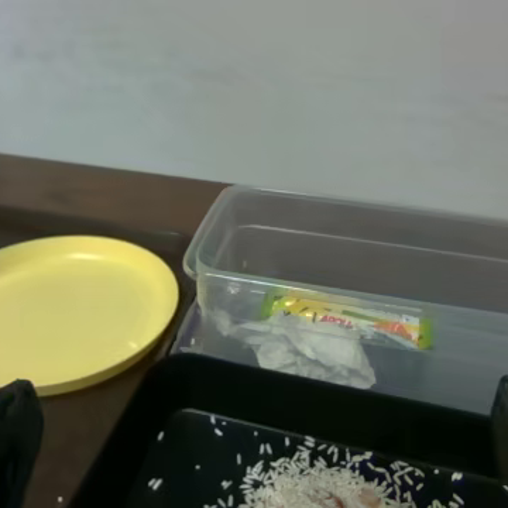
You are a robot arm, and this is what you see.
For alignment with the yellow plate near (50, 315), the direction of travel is left.
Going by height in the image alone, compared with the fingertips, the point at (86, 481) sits lower.
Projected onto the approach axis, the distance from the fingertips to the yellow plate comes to 23.4 centimeters.
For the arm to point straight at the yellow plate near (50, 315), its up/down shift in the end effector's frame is 12.4 centimeters down.
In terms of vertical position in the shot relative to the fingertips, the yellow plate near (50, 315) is further up.
